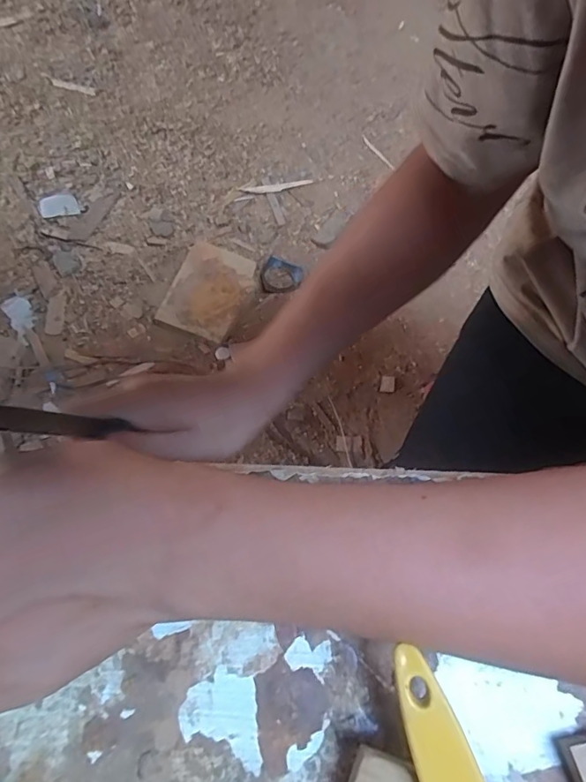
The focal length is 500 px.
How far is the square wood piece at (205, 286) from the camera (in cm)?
109.9
